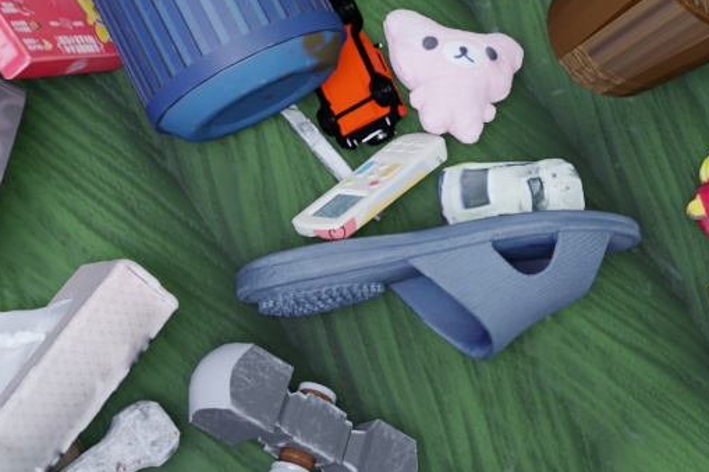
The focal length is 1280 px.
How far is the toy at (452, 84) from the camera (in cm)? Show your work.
Opposite edges: (382, 28), (523, 64)
Physical size ≈ 9.6 cm
Size in the image = √((523 - 382)² + (64 - 28)²) = 146 px
Distance from the camera = focal length · physical size / size in the image = 1280 · 9.6 / 146 = 84.2 cm
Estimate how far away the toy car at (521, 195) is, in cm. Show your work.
Opposite edges: (439, 196), (581, 180)
Physical size ≈ 9.5 cm
Size in the image = √((581 - 439)² + (196 - 180)²) = 143 px
Distance from the camera = focal length · physical size / size in the image = 1280 · 9.5 / 143 = 85.0 cm
